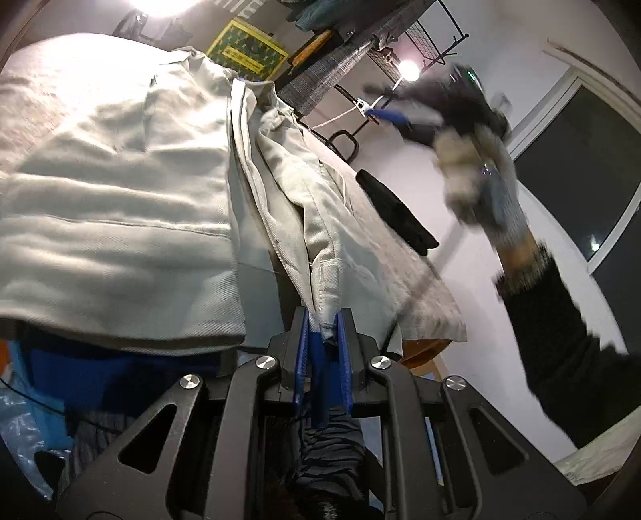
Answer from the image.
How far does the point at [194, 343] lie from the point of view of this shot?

0.076 m

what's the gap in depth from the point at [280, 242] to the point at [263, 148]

0.078 m

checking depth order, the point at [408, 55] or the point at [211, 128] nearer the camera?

the point at [211, 128]

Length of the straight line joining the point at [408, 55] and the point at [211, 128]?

1.538 m

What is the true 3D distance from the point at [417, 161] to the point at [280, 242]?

1.570 m

